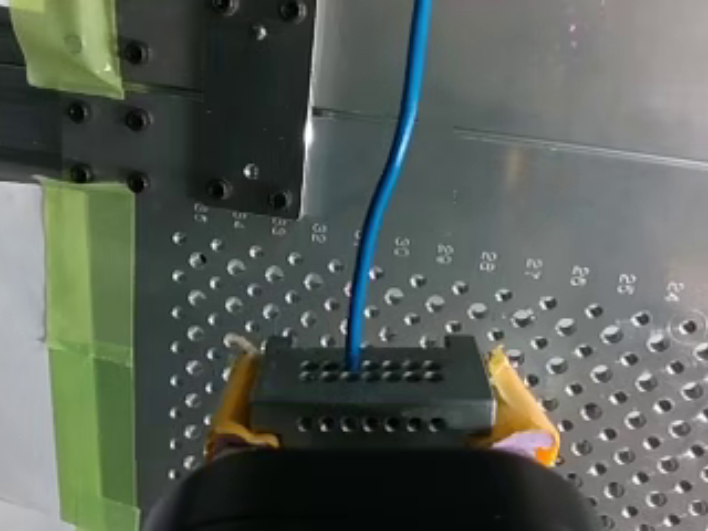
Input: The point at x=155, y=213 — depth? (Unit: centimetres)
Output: 33.0 centimetres
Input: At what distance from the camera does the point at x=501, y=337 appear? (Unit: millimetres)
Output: 313 millimetres
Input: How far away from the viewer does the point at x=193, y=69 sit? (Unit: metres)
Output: 0.304 metres
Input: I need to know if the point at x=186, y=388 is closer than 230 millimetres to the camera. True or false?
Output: false
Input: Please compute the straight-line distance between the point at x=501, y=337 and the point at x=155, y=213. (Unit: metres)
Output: 0.178 metres
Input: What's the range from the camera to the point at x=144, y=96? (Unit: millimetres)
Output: 313 millimetres
